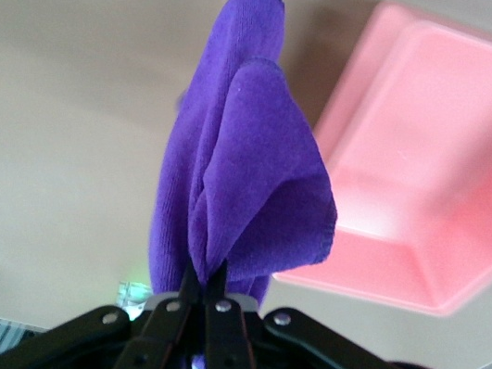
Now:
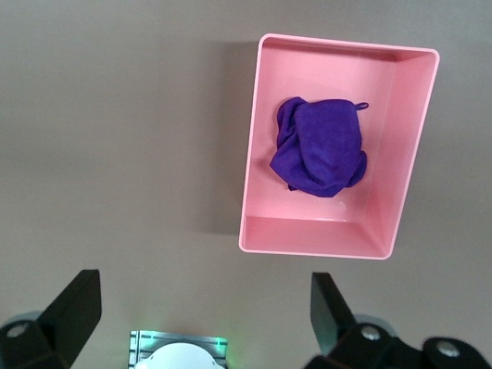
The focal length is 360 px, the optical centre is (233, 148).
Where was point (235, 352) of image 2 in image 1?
hidden
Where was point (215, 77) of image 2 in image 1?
[295, 42]
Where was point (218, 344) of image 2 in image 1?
hidden
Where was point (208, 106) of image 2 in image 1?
hidden
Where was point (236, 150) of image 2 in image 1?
hidden
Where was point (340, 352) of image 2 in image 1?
on the gripper
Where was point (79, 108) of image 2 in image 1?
[79, 44]
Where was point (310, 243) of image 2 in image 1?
[355, 274]
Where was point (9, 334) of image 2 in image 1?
on the gripper
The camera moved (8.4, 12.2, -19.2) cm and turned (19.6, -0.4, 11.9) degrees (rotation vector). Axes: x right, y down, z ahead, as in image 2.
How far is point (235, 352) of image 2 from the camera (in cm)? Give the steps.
In image 1: hidden, so can't triangulate
Depth ~ 74.1 cm
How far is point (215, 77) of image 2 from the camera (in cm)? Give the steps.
In image 1: (295, 42)
Lens distortion: small
With the camera's turn undone = (295, 42) rotated by (-19.6, 0.4, -11.9) degrees = (285, 157)
Parallax in y = 157 - 77 = 80 px
Pixels from centre = 157 - 148 = 9 px
Depth = (focal length * move down - pixels from centre * move ahead) / parallax = (360 * 12.2 - 9 * (-19.2)) / 80 = (4392 - (-172.8)) / 80 = 4564.8 / 80 = 57.1 cm
